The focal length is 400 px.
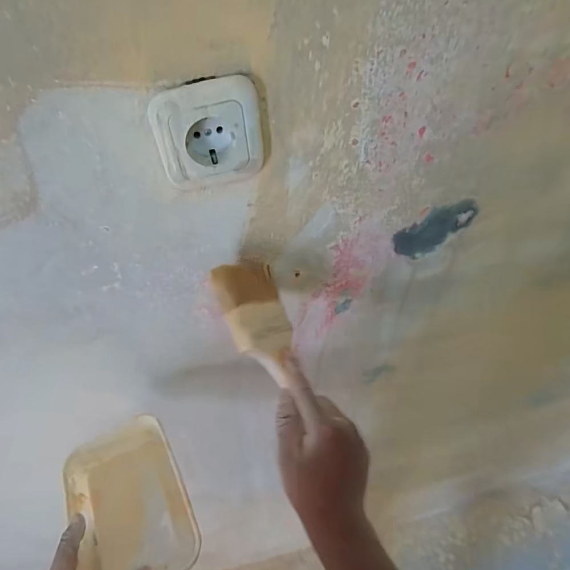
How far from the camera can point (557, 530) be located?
4.257ft

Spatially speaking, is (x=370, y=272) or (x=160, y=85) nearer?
(x=160, y=85)

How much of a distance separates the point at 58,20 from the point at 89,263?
197 millimetres

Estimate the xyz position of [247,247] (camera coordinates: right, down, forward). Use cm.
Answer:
(-4.1, -3.8, 40.3)

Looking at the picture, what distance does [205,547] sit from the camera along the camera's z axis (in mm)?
1013

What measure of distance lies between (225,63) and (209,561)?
1.15 meters

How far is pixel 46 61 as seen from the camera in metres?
0.25

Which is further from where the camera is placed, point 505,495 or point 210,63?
point 505,495

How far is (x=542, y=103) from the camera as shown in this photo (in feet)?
1.27

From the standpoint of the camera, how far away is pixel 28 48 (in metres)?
0.24

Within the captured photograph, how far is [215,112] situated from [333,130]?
106mm

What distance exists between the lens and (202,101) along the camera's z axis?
286 millimetres

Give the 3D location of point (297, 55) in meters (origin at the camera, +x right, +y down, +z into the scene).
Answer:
(0.007, -0.167, 0.296)

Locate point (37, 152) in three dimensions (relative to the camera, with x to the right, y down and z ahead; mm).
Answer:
(-186, -99, 283)

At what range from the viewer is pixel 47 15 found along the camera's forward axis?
0.773 ft

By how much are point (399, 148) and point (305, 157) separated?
88 millimetres

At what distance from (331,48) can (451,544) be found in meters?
1.49

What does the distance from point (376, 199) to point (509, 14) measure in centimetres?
16.6

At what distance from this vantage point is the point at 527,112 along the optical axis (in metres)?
0.39

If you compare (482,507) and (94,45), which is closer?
(94,45)

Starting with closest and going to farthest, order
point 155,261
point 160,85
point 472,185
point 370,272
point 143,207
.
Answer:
point 160,85 → point 143,207 → point 155,261 → point 472,185 → point 370,272

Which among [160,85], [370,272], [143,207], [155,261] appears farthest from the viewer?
[370,272]

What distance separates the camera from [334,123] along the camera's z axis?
0.34 meters
